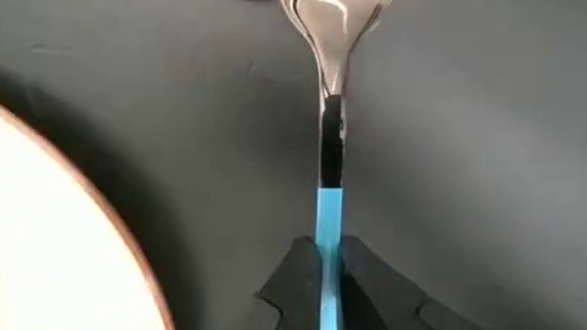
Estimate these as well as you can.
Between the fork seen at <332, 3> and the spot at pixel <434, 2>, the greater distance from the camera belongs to the spot at pixel <434, 2>.
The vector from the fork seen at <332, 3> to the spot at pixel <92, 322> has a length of 16.2 centimeters.
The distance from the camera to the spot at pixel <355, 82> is 18.1 centimeters.
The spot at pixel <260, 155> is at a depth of 18.8 centimeters.
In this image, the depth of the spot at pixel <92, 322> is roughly 18.7 centimeters.
